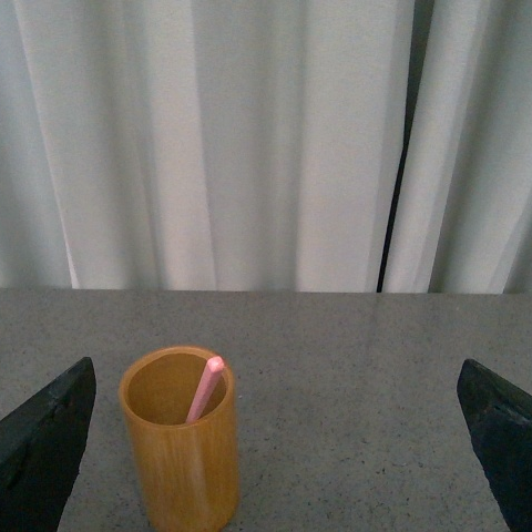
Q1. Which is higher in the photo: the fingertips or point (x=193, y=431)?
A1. the fingertips

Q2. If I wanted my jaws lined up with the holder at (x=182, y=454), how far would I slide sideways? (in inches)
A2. 1.6 inches left

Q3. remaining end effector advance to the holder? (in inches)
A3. 4.3 inches

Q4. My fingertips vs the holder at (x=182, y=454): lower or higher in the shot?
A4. higher

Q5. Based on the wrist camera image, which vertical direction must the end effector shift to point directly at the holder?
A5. down

